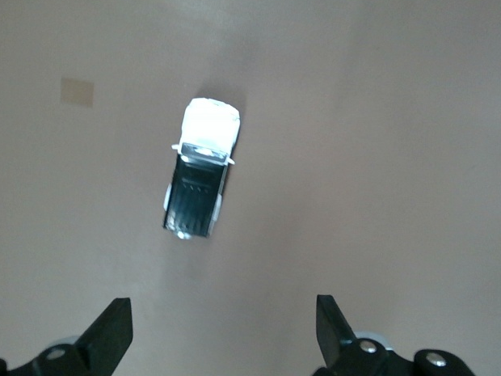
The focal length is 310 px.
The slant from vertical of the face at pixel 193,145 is 60°.
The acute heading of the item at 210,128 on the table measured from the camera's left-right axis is 77°.
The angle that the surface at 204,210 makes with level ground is 7°.
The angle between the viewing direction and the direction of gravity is 16°.
